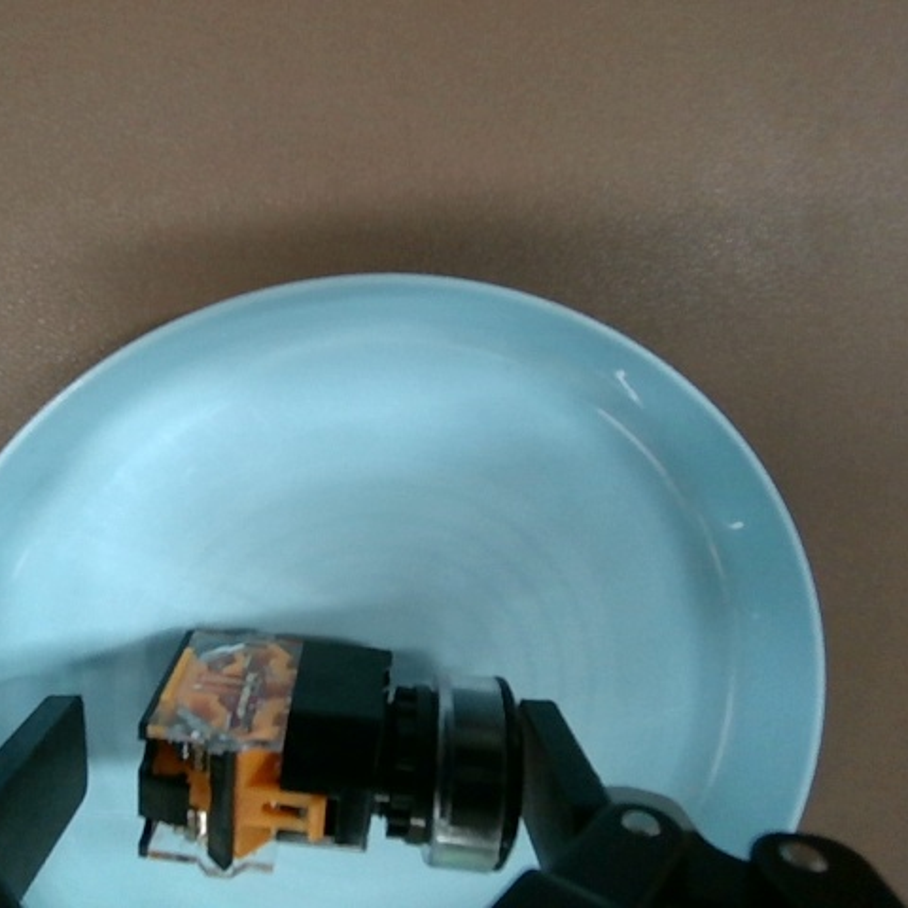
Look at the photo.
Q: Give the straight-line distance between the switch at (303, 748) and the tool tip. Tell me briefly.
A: Estimated at 0.040 metres.
